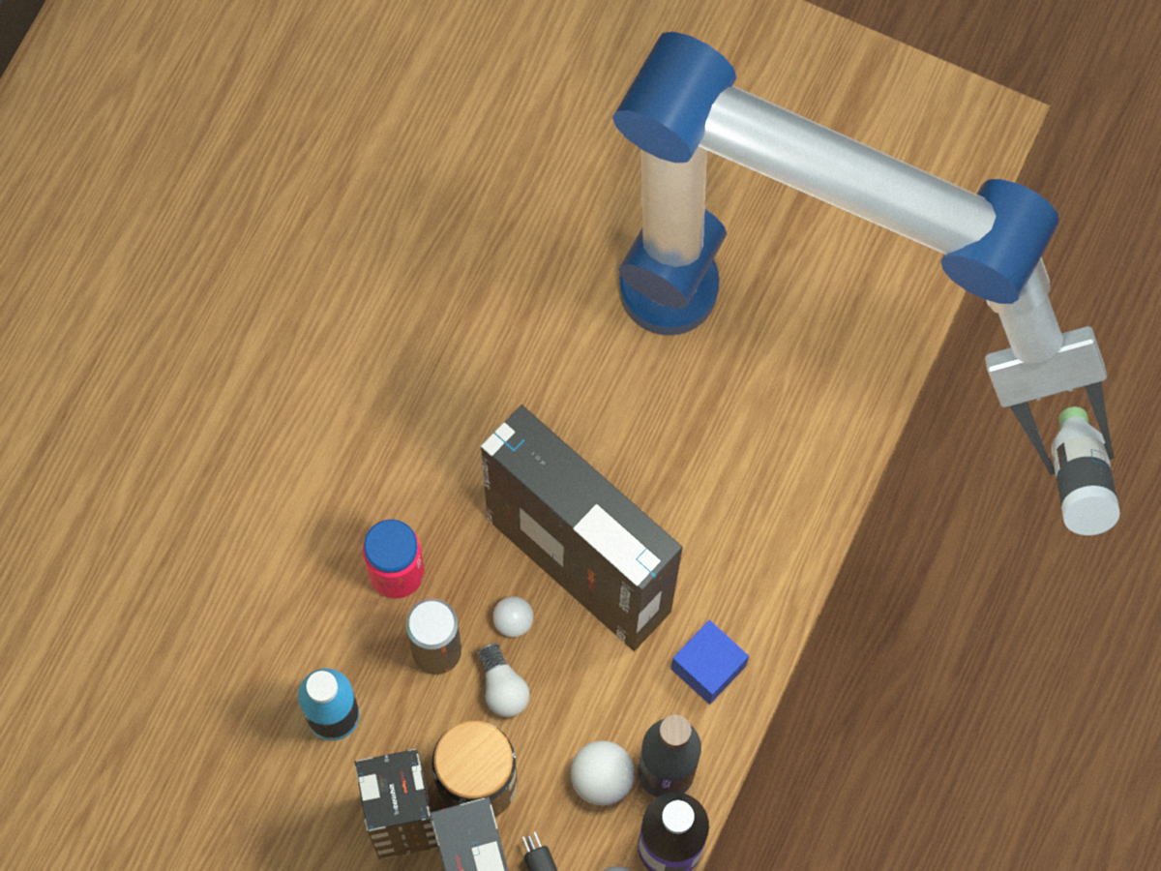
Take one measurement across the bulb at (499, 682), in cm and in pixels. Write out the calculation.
Real size ≈ 8.0 cm
Endpoints: (478, 651), (519, 712)
Size in the image = √((519 - 478)² + (712 - 651)²) = 73 px
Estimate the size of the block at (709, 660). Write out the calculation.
Real size ≈ 6.5 cm
Endpoints: (688, 684), (730, 639)
Size in the image = √((730 - 688)² + (684 - 639)²) = 62 px
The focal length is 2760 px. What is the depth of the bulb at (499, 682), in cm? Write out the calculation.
Distance from the camera = focal length · real size / size in the image = 2760 · 8.0 / 73 = 302.5 cm
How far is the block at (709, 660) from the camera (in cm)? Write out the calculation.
Distance from the camera = focal length · real size / size in the image = 2760 · 6.5 / 62 = 289.4 cm
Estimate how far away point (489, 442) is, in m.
2.720
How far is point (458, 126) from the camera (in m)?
3.120
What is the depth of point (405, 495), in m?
2.994
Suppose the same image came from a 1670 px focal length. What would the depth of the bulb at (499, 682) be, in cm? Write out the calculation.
Distance from the camera = focal length · real size / size in the image = 1670 · 8.0 / 73 = 183.0 cm
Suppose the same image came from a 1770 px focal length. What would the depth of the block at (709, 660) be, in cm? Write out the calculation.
Distance from the camera = focal length · real size / size in the image = 1770 · 6.5 / 62 = 185.6 cm
